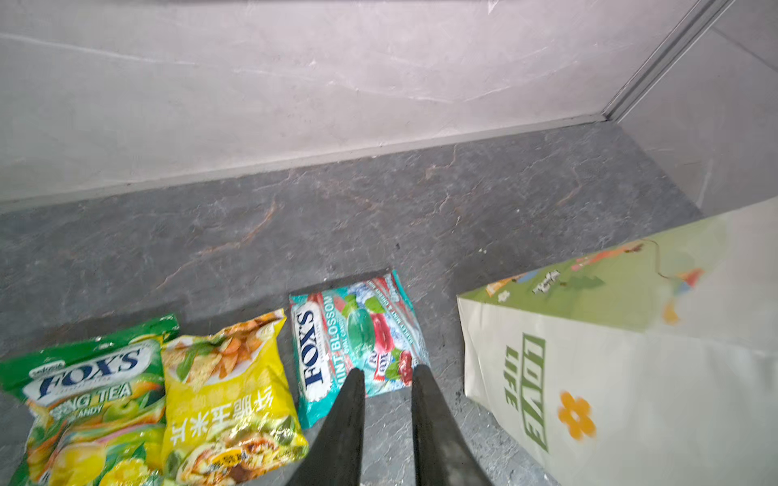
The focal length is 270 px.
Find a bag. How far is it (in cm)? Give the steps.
Position in the image: (355, 322)
Endpoints: (296, 363), (420, 332)
Span in pixels = √((420 - 296)² + (363 - 332)²) = 128 px
Actual span ≈ 14.2 cm
Depth = focal length · actual span / span in pixels = 270 · 14.2 / 128 = 30.0 cm
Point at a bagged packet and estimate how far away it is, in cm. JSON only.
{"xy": [233, 434], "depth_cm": 24.3}
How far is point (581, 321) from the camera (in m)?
0.164
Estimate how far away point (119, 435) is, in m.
0.243
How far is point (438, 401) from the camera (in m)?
0.075
